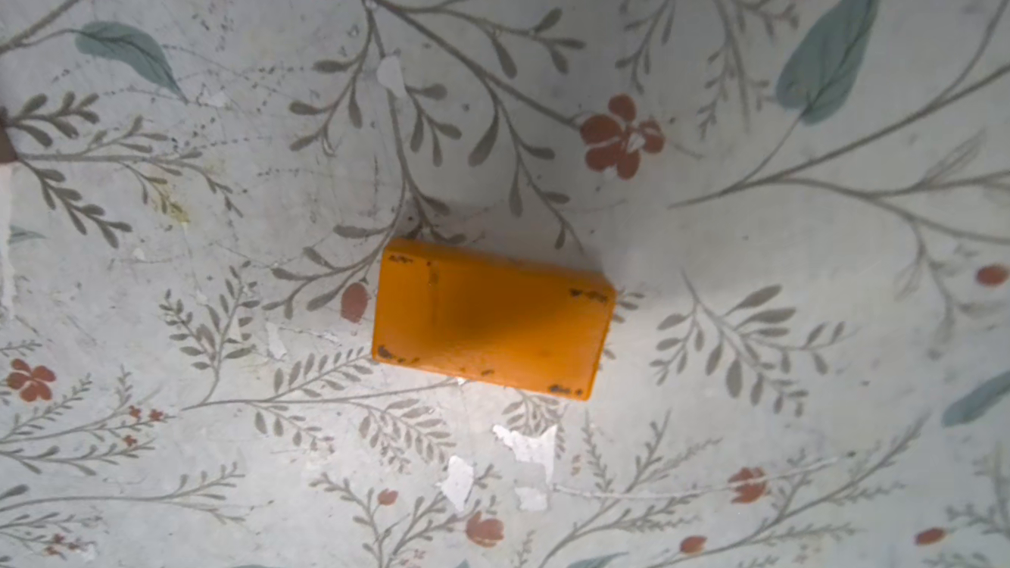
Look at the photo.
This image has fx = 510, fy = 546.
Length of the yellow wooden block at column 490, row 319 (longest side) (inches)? 2.2
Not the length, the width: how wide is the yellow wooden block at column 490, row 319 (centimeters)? 2.9
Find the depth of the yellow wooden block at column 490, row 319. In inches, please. 4.9
